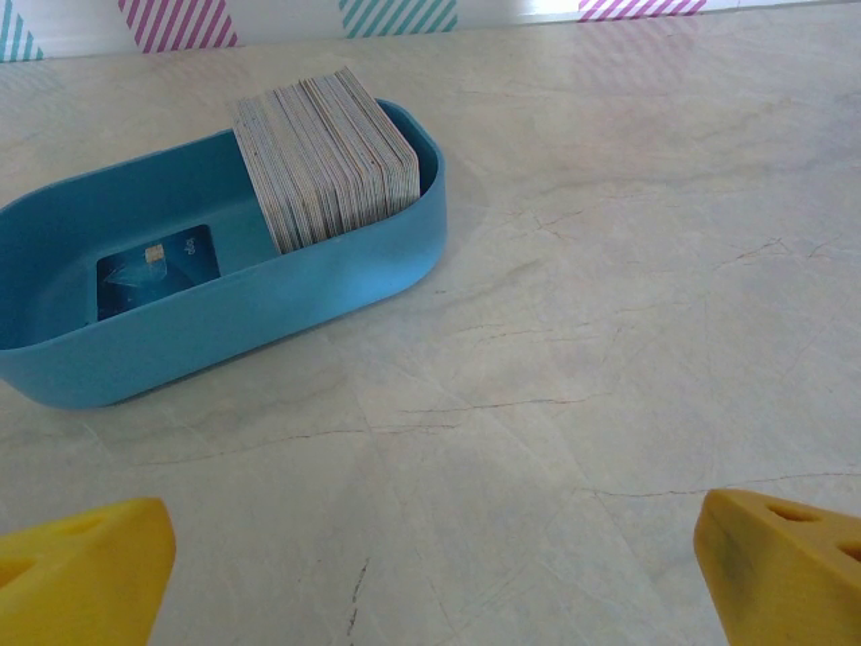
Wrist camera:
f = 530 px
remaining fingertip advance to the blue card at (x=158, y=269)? 0.159 metres
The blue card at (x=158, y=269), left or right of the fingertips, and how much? left 0.124 metres
